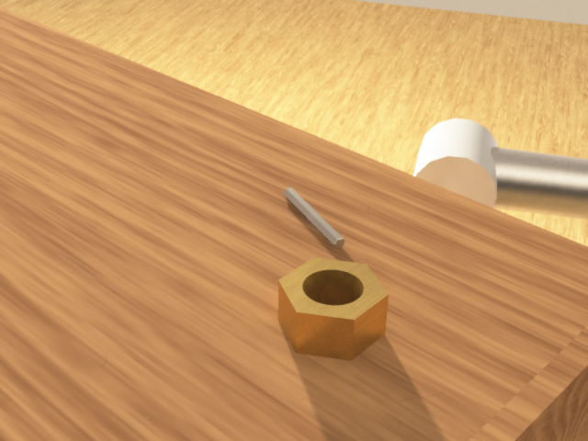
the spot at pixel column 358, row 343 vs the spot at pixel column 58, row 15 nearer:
spot at pixel column 358, row 343
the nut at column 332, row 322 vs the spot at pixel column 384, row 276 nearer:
nut at column 332, row 322
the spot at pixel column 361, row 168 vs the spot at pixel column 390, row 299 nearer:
spot at pixel column 390, row 299
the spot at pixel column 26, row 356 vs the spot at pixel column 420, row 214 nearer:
spot at pixel column 26, row 356
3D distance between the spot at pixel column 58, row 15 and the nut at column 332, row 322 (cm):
472
